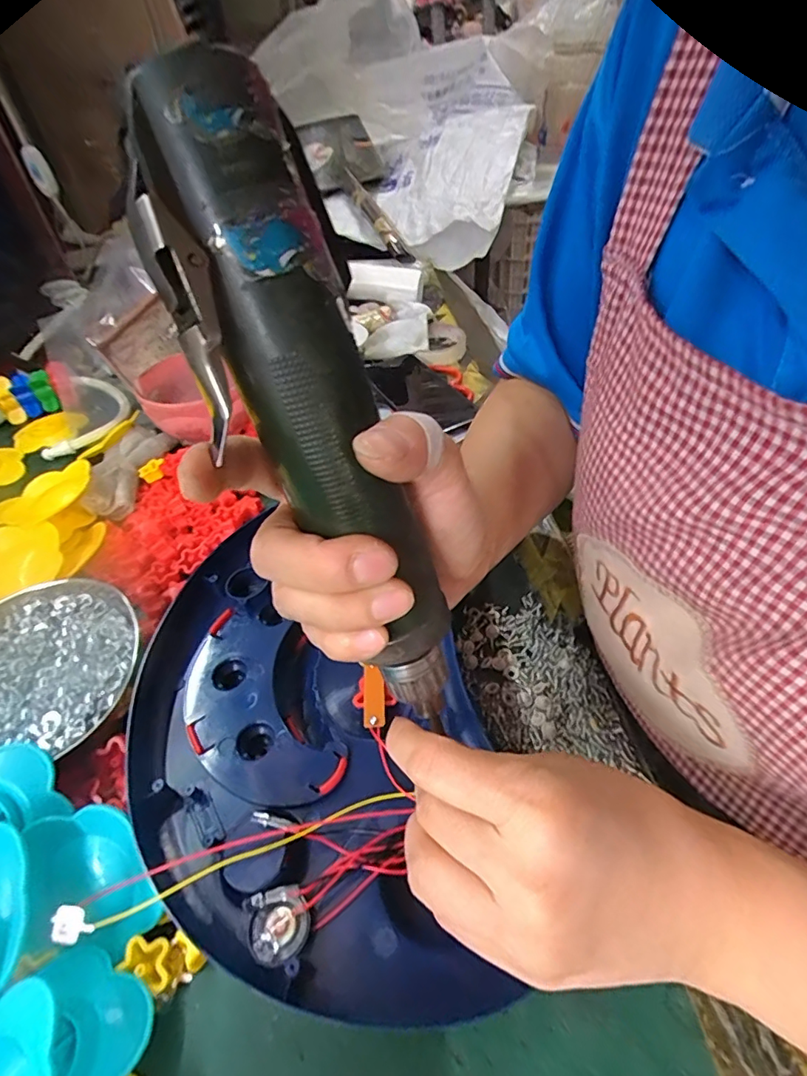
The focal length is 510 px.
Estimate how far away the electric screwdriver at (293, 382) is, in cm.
16.6
